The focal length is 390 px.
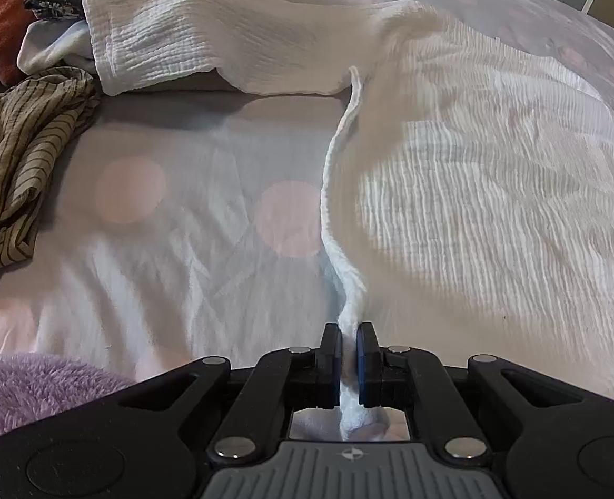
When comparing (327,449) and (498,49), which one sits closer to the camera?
(327,449)

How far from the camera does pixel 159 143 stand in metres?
0.352

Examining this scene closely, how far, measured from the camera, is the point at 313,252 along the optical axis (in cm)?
30.4

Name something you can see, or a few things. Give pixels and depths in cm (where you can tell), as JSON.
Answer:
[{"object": "bed sheet", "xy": [181, 214], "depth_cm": 31.1}, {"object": "long-sleeved white garment", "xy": [481, 183], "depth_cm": 36.0}, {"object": "crumpled olive striped garment", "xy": [2, 162]}]

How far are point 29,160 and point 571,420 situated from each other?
376 mm

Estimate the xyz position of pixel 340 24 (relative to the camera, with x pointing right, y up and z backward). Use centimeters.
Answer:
(3.8, 30.4, -47.0)

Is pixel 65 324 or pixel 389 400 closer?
pixel 389 400

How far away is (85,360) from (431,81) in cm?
47.8

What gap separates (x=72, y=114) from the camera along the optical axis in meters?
0.320

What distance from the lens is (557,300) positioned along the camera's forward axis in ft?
0.959

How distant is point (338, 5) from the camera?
0.554m

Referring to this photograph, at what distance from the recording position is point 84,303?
0.259 meters

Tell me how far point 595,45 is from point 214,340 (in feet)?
3.520

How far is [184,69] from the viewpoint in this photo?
32.1 centimetres

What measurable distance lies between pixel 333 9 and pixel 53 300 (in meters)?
0.488

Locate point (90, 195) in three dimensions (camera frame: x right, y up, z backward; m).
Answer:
(-0.195, 0.046, -0.312)

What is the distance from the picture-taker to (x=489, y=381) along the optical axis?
8.0 centimetres
